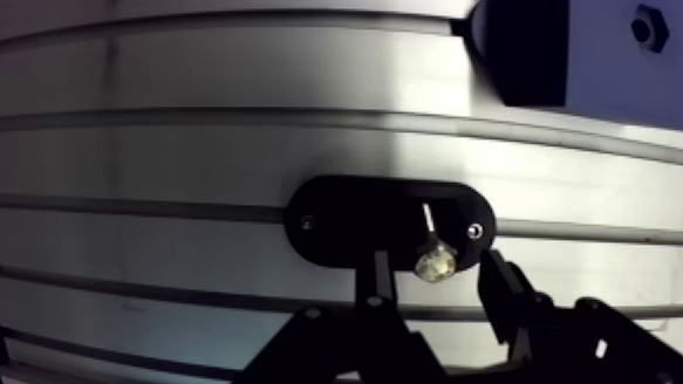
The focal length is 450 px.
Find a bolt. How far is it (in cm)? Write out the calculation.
Pixel: (435, 264)
Endpoints: (428, 281), (447, 245)
Apparent span = √((447 − 428)² + (281 − 245)²) = 41 px
Actual span ≈ 1.7 cm
Depth = focal length × actual span / apparent span = 450 × 1.7 / 41 = 18.7 cm
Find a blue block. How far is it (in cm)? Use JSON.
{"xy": [614, 72], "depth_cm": 13.9}
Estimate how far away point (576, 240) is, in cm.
22.9
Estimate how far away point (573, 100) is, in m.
0.14
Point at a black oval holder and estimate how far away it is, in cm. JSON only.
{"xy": [356, 217], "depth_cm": 21.4}
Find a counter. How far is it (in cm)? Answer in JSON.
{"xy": [157, 152], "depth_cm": 21.9}
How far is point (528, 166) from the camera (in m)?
0.22
